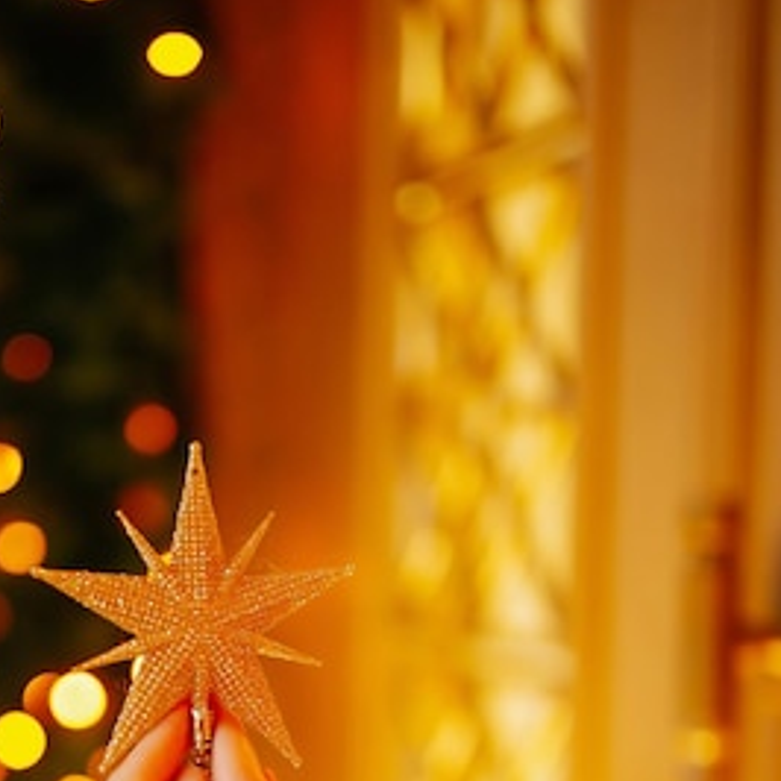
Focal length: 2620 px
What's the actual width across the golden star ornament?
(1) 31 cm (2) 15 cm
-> 2
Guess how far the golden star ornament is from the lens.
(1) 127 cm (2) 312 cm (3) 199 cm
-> 1
